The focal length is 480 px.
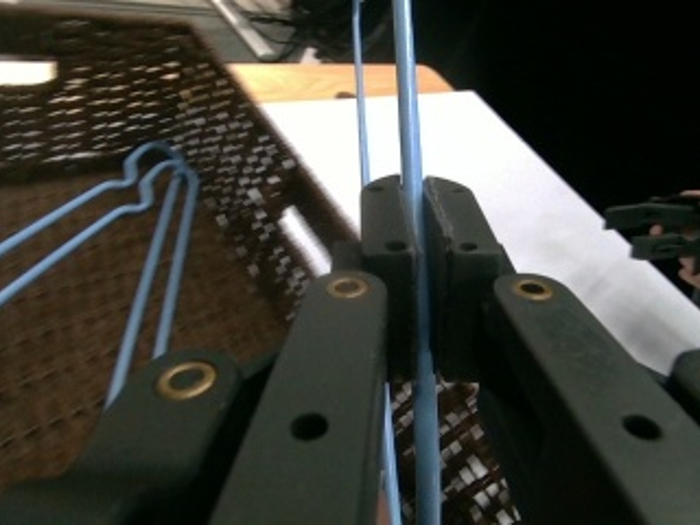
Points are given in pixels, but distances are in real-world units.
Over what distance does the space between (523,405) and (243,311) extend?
0.289m

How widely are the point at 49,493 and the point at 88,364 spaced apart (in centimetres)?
26.7

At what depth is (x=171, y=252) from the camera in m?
0.351

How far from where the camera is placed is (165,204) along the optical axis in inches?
14.77

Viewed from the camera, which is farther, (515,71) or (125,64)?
(515,71)

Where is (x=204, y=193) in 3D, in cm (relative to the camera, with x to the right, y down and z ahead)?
(-11.4, -5.5, 38.6)

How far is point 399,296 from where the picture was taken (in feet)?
0.297

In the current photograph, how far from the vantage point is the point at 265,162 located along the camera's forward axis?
0.310m

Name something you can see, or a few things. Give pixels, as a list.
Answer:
- wire (410, 165)

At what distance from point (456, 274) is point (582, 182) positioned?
4.516 ft

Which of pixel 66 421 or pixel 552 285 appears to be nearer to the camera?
pixel 552 285

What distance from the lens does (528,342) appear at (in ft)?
0.214

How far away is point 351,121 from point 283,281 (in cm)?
30.2

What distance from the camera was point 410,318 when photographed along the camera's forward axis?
92mm

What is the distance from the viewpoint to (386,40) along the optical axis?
1791 millimetres

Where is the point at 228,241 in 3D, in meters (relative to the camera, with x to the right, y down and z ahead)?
(-0.093, -0.016, 0.375)

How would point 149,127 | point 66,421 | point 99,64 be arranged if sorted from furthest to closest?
point 149,127 → point 99,64 → point 66,421

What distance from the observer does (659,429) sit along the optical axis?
0.163 ft
